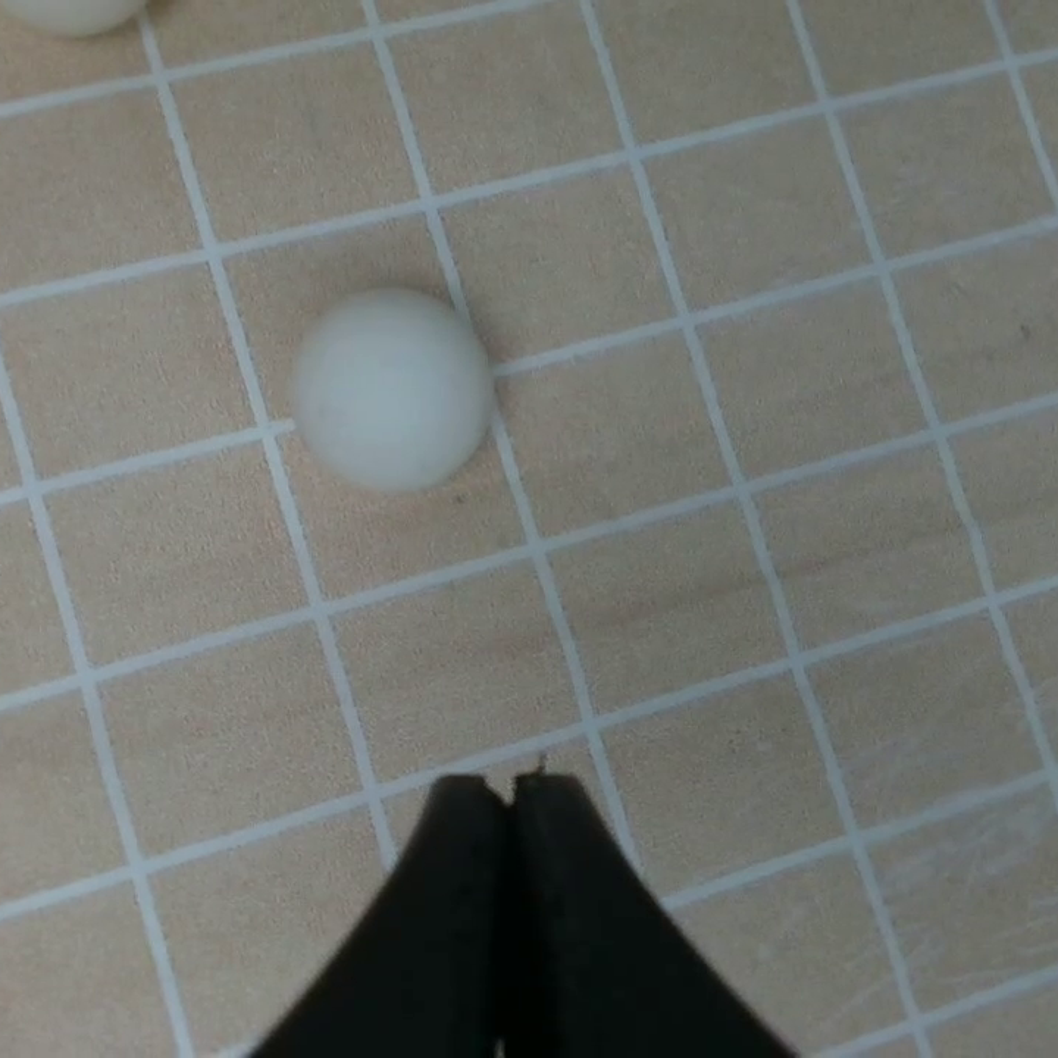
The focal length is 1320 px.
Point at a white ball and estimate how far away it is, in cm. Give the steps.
Pixel: (396, 398)
Edge pixels: (394, 290), (394, 491)
Span in the image = 491 - 290 = 201 px
Actual span ≈ 3.9 cm
Distance = focal length × actual span / span in the image = 1320 × 3.9 / 201 = 25.6 cm
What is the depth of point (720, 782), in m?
0.281
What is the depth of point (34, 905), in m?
0.256
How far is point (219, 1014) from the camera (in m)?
0.259
